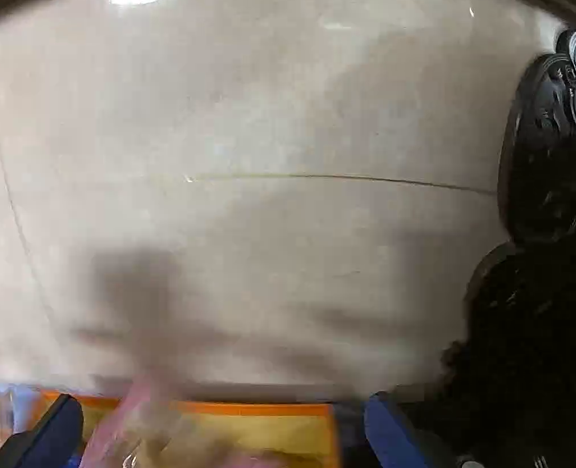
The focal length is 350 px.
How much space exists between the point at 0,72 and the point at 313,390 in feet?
1.765

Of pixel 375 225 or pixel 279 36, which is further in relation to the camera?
pixel 375 225

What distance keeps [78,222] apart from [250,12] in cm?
27.5

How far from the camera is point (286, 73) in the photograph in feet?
0.923

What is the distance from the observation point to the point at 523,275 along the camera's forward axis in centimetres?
26.6

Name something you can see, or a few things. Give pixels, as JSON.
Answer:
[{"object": "pink-edged cookie packet", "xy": [160, 455]}, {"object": "dark carved chair", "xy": [559, 136]}]

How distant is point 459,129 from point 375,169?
96 mm

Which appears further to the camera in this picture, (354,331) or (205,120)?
(354,331)

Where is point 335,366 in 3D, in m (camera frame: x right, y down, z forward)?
(0.062, 0.159, 0.407)

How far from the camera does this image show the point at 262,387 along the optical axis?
1.377 ft

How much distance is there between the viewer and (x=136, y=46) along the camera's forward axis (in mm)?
263

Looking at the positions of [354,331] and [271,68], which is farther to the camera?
[354,331]

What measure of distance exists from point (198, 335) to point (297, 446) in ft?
0.593

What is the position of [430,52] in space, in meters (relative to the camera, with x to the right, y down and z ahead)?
(0.134, -0.167, 0.269)

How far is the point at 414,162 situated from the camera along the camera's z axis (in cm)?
31.7

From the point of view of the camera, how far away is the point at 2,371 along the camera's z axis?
420 mm

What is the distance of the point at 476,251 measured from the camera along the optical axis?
0.352 m

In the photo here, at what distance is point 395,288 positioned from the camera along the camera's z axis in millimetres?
370
